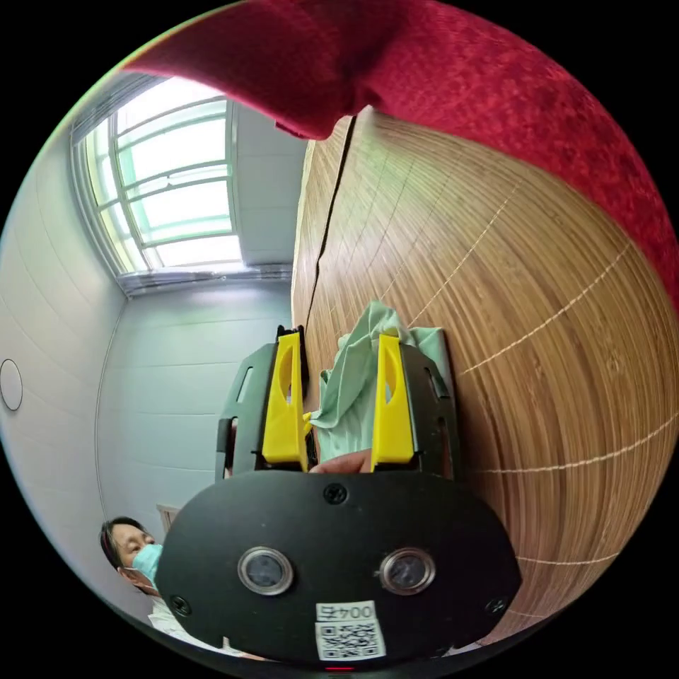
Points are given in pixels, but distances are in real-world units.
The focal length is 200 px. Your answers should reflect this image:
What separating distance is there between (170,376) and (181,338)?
56.8 centimetres

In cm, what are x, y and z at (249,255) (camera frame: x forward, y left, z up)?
(256.9, 134.6, 134.2)

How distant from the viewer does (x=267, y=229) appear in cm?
226.0

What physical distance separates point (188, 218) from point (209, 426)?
108.27 inches

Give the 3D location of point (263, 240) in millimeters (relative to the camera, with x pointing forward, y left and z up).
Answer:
(2398, 1065, 1466)

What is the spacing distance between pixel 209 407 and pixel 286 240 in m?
2.43

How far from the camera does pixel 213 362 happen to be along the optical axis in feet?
7.49

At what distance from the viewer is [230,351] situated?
241.0cm

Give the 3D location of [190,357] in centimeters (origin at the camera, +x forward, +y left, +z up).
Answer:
(220.4, 201.9, -15.8)

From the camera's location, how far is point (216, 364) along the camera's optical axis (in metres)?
2.28

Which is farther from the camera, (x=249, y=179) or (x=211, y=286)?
(x=211, y=286)

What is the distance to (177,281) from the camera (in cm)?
240.0

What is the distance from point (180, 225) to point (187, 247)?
1.281 ft

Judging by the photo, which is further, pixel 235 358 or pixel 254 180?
pixel 235 358

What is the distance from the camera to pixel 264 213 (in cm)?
205.8

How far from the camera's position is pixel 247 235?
2.27 metres

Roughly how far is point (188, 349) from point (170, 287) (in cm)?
124.3

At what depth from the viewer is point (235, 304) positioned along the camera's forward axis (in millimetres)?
2676

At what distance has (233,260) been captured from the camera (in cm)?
267.3

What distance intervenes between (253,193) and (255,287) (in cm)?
143.1

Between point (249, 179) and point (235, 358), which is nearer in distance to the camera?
point (249, 179)
